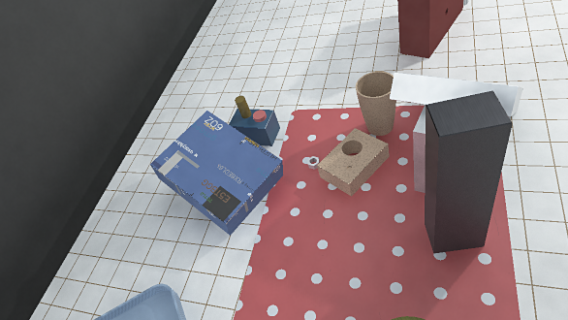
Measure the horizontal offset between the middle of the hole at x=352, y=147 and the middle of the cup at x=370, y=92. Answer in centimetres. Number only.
7.2

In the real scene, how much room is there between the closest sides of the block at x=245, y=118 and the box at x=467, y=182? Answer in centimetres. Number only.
25.6

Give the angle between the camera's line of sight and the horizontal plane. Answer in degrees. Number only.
48

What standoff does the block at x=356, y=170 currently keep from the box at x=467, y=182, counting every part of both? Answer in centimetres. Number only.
9.5

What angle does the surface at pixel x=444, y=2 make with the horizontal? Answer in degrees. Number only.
90

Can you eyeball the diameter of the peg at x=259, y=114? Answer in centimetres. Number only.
2.0

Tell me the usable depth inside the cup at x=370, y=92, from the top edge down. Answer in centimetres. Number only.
7.8

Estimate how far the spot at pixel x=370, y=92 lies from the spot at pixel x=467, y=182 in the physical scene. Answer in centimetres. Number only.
25.1

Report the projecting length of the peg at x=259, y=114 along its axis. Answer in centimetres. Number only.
0.7

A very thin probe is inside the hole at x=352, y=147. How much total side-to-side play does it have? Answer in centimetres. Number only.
2.8

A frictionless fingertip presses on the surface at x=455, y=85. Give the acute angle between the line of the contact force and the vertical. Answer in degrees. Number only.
48

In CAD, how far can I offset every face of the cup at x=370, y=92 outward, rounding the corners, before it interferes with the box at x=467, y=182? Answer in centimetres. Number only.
14.6

